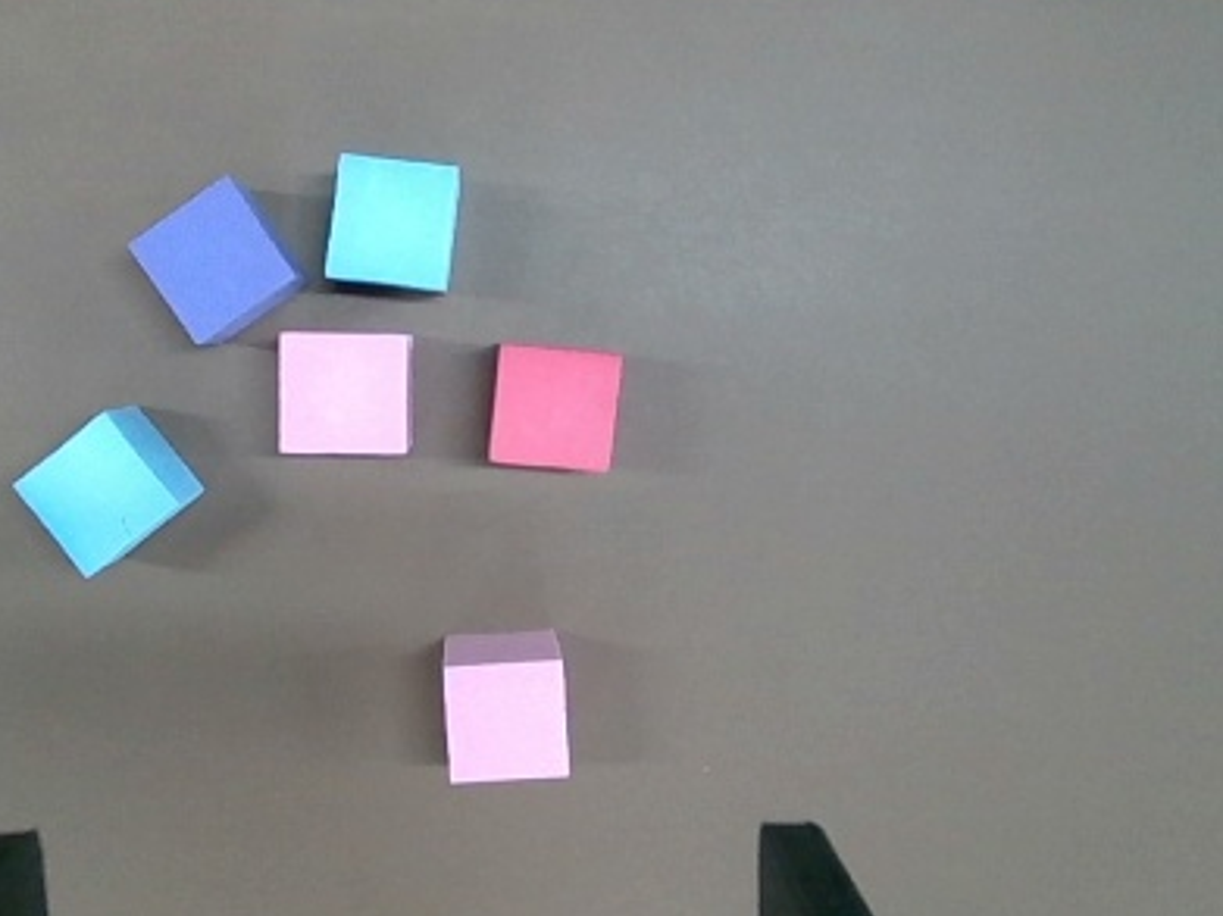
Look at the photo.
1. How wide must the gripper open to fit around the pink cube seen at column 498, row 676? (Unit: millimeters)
59 mm
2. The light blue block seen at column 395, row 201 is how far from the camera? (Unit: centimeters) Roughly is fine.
59 cm
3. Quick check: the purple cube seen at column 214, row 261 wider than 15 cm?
No
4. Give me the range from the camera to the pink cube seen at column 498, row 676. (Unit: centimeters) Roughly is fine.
60 cm
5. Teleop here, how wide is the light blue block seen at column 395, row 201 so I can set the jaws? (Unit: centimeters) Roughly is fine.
6 cm
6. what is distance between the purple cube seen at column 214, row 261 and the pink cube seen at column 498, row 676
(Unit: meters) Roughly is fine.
0.25 m
